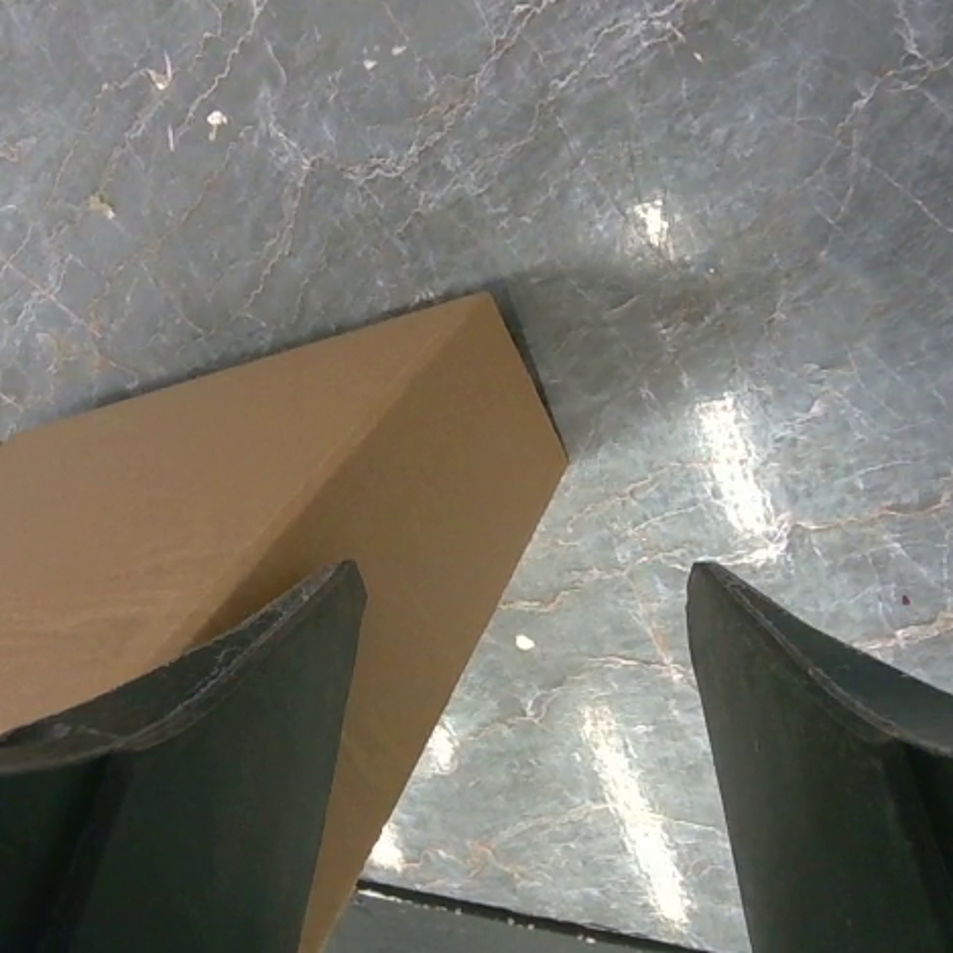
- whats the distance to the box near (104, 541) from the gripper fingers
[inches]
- Distance from the claw tips to the box is estimated at 4.0 in.
